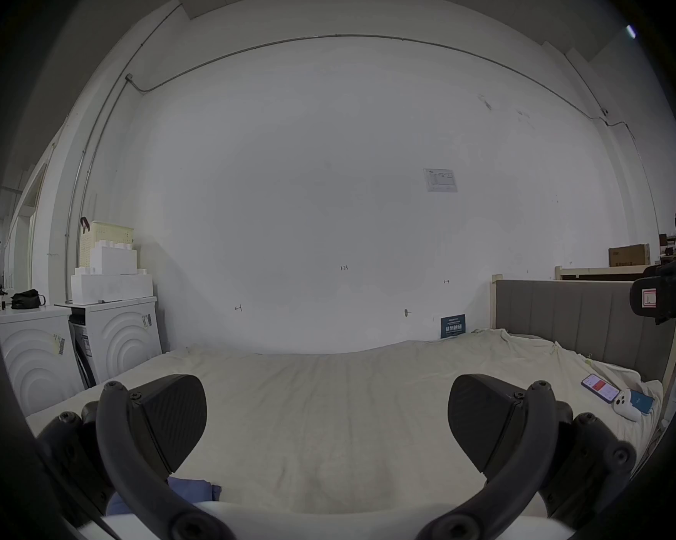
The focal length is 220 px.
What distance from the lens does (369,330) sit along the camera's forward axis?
119.7 cm

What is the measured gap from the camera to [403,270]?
3.976ft

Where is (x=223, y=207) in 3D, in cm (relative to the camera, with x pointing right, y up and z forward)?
(-71.7, 40.0, 121.9)

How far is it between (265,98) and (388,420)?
6.469 feet

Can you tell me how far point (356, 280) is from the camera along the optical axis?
3.964 feet

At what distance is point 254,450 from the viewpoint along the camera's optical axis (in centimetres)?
38.2

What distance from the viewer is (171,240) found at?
121.6 cm

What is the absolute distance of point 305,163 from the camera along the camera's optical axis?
122.3cm

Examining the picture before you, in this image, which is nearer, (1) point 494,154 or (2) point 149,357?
(2) point 149,357

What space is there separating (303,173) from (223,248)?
2.197 ft

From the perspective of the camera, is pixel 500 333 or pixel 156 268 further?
pixel 156 268

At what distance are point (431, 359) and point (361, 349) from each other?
1.411 ft

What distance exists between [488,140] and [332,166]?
4.163ft

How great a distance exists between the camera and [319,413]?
1.850 feet

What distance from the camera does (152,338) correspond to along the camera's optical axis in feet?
3.272

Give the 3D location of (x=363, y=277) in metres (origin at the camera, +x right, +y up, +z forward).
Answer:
(0.142, -0.042, 1.209)

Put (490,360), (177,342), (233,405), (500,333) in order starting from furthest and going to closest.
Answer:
(177,342), (500,333), (490,360), (233,405)

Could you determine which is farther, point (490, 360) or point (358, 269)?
point (358, 269)

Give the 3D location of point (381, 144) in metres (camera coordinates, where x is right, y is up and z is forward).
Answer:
(0.286, 0.800, 1.229)

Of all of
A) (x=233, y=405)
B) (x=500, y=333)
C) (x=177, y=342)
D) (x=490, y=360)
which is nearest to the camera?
(x=233, y=405)

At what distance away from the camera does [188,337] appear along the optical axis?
1193 mm

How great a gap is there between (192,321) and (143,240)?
0.778 m

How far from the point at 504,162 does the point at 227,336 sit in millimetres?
2322
